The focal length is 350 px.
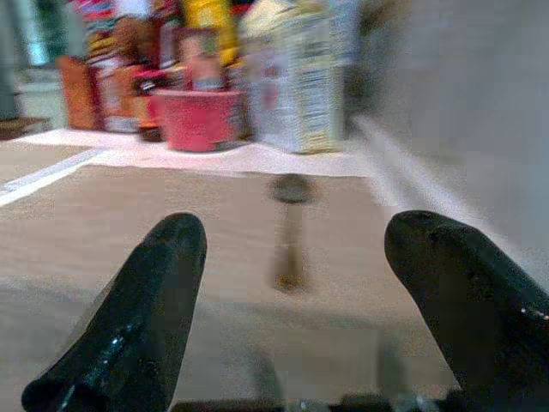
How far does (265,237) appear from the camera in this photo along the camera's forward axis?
0.804 feet

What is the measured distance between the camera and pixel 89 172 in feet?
1.28

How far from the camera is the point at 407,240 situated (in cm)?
9.5

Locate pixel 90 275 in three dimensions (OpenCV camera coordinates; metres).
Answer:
(-0.106, 0.043, 0.200)

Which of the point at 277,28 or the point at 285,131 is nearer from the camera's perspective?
the point at 277,28

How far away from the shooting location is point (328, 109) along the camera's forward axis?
497mm

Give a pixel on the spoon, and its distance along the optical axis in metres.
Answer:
(290, 224), 0.265 metres

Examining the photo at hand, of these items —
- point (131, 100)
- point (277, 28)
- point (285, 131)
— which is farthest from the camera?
point (131, 100)

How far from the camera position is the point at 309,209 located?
11.60 inches

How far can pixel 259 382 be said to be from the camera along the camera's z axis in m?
0.21

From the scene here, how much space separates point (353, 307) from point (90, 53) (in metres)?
0.62

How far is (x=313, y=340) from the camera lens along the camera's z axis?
0.633 ft

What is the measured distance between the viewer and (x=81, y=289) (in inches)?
7.77

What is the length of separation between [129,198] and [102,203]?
0.02 m

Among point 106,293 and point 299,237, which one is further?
point 299,237

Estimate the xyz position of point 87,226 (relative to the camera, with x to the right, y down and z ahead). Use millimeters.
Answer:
(-138, 18, 256)

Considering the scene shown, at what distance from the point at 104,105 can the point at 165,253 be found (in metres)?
0.63

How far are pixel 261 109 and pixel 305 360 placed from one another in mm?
411
